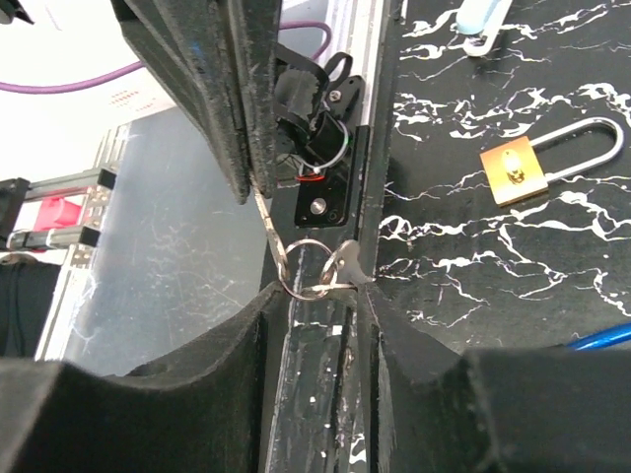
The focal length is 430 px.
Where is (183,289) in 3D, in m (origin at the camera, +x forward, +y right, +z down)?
(0.595, -0.179, 0.072)

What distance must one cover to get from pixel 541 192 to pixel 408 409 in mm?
361

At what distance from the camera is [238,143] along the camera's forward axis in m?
0.133

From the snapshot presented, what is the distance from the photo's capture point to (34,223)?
87.5 centimetres

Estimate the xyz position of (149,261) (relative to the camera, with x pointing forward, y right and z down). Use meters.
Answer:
(0.657, -0.249, 0.038)

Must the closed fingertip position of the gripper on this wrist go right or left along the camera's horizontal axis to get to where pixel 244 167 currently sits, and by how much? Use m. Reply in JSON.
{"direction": "left", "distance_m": 0.024}

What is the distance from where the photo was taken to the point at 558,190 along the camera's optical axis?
366mm

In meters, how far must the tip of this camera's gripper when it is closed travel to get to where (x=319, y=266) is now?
0.333

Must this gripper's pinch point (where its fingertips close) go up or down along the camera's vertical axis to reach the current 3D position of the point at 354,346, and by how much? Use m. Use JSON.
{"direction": "down", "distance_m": 0.092}

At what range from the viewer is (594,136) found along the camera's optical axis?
1.191 feet

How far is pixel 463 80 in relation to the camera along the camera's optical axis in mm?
455

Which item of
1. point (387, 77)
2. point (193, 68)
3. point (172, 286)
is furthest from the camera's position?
point (172, 286)

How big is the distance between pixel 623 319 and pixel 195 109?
33.8 centimetres

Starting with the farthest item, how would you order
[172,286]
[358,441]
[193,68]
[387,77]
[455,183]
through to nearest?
[172,286] > [387,77] > [455,183] > [358,441] > [193,68]

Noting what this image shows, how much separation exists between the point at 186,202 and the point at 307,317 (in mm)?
292

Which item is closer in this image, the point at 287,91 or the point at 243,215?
the point at 287,91

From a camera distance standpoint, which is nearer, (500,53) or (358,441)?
(358,441)

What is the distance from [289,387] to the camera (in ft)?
1.492

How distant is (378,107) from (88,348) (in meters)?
0.562

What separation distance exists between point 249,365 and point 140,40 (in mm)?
119

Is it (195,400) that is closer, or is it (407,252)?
(195,400)

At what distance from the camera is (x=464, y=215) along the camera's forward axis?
407 millimetres

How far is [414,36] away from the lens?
51.3 centimetres

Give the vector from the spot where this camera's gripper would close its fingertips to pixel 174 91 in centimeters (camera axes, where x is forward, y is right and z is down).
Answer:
(0.4, -5.1, -7.0)

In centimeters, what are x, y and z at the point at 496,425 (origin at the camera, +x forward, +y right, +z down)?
(3.9, 1.7, 1.8)

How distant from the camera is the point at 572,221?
0.352m

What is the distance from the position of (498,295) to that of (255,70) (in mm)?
319
